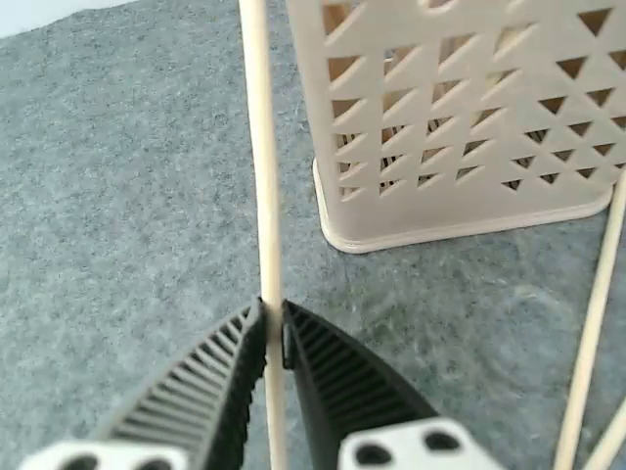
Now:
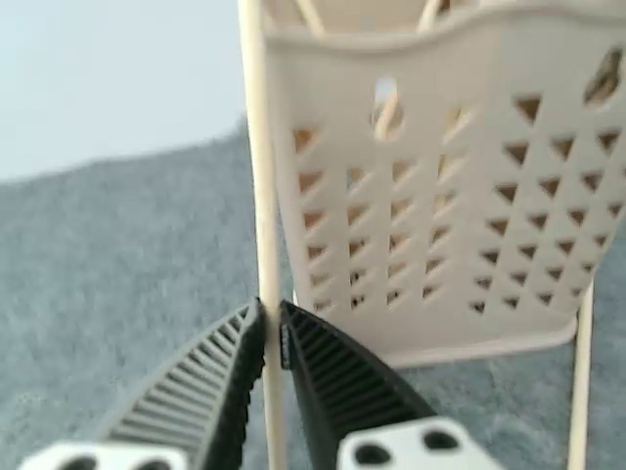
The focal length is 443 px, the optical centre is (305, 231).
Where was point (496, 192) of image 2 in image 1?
[559, 68]
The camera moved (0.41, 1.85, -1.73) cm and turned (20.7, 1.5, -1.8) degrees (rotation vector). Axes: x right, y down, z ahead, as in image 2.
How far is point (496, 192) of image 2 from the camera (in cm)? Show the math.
Match in image 1: (559, 68)
Lens distortion: small
Without the rotation = (559, 68) rotated by (-20.7, -1.5, 1.8) degrees = (532, 243)
Shift in y = 243 - 192 = 51 px
Pixels from centre = 243 - 231 = 12 px
Depth = (focal length * move down - pixels from centre * move ahead) / shift = (443 * 1.85 - 12 * (-1.73)) / 51 = (819.55 - (-20.76)) / 51 = 840.31 / 51 = 16.5 cm
